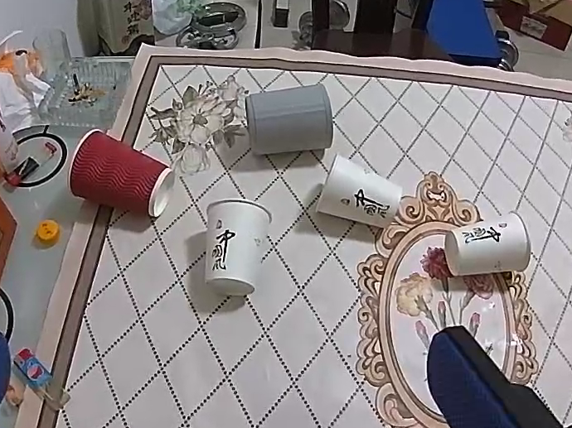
Seen from the camera, in which direction would pushing the red ribbed paper cup at (120, 172) sideways never bring it nearer to the grey cup at (288, 118): right or left?
Answer: left
If someone said the grey cup at (288, 118) is to the right of the red ribbed paper cup at (120, 172) in this photo, would they be wrong?
Answer: no
